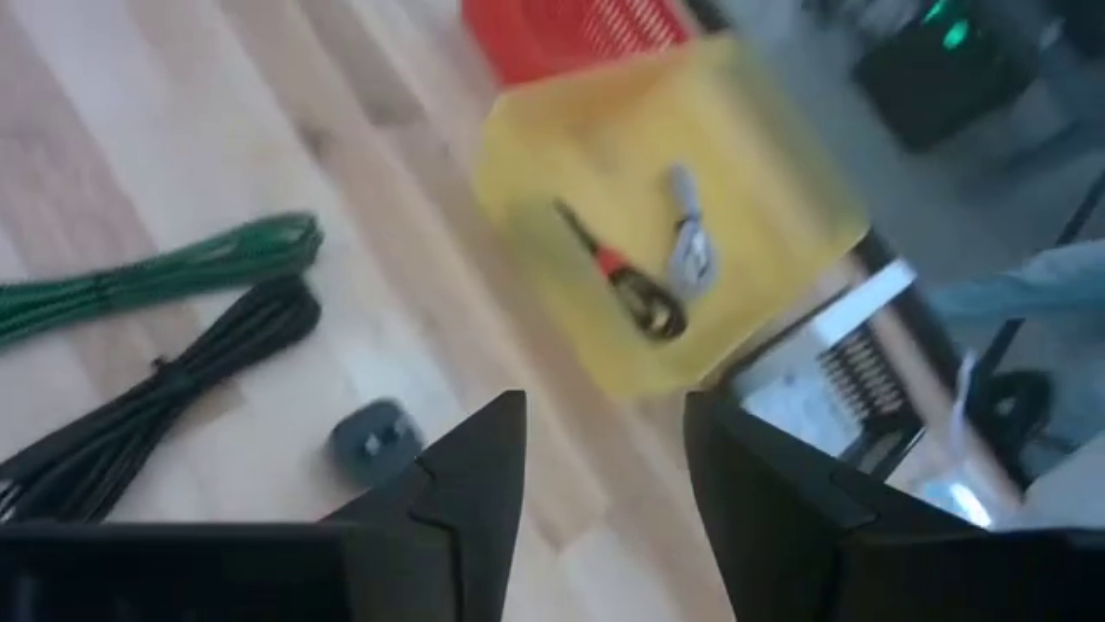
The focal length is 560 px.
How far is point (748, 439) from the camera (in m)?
0.08
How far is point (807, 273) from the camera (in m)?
0.41
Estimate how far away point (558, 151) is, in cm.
39.5
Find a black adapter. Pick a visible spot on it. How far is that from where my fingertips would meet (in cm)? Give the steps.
Where the fingertips would meet: at (610, 409), depth ≈ 10.9 cm
Black adapter: at (372, 434), depth ≈ 23.8 cm
Ahead = object depth - fingertip depth = 23.8 - 10.9 = 12.9 cm
Right of the fingertips ≈ -8.9 cm
Down from the fingertips ≈ 3.3 cm
Distance = √(ahead² + right² + down²) = √(12.9² + (-8.9)² + 3.3²) = 16.0 cm
